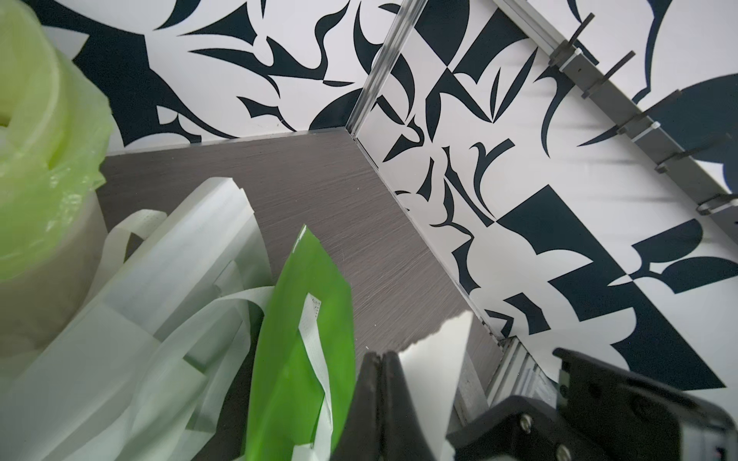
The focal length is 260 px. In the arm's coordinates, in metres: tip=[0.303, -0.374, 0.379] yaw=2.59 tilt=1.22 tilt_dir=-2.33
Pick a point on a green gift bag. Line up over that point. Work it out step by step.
Green gift bag: at (303, 378)
Spot straight below the gripper: (284, 410)
Offset right in the image: about 0.016 m
Offset up in the image: about 0.024 m
Image right, in the arm's axes = (cos(yaw), sin(yaw)) = (cos(2.59), sin(2.59)) = (-0.852, 0.524)
Image up, in the arm's axes = (-sin(yaw), cos(yaw)) = (-0.524, -0.852)
Move = offset right * image right + offset up * image up = 0.016 * (-0.852, 0.524) + 0.024 * (-0.524, -0.852) = (-0.026, -0.012) m
Target = tip + move = (0.303, -0.374) + (-0.026, -0.012) = (0.277, -0.386) m
Length of the move = sqrt((-0.026)^2 + (-0.012)^2) = 0.029 m
Lined up already (within 0.02 m)? 0.029 >= 0.02, so no
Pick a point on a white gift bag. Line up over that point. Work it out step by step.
White gift bag: at (121, 391)
Spot straight below the gripper: (284, 410)
Offset right in the image: about -0.095 m
Offset up in the image: about 0.002 m
Image right, in the arm's axes = (cos(yaw), sin(yaw)) = (cos(2.59), sin(2.59)) = (-0.852, 0.524)
Image up, in the arm's axes = (-sin(yaw), cos(yaw)) = (-0.524, -0.852)
Move = offset right * image right + offset up * image up = -0.095 * (-0.852, 0.524) + 0.002 * (-0.524, -0.852) = (0.080, -0.051) m
Target = tip + move = (0.303, -0.374) + (0.080, -0.051) = (0.383, -0.425) m
Length of the move = sqrt(0.080^2 + (-0.051)^2) = 0.095 m
Lined up already (within 0.02 m)? 0.095 >= 0.02, so no
